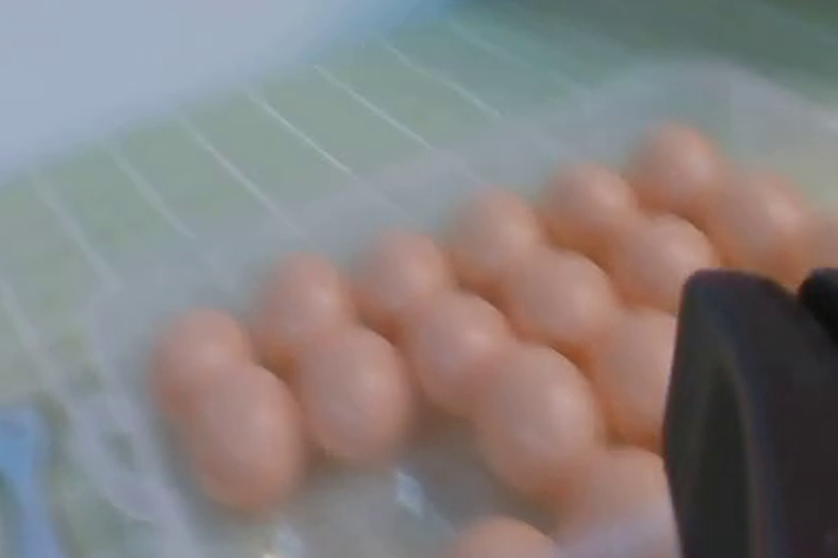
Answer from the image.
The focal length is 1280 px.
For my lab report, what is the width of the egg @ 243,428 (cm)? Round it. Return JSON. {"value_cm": 4}
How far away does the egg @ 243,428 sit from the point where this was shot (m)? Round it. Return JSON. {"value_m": 0.46}
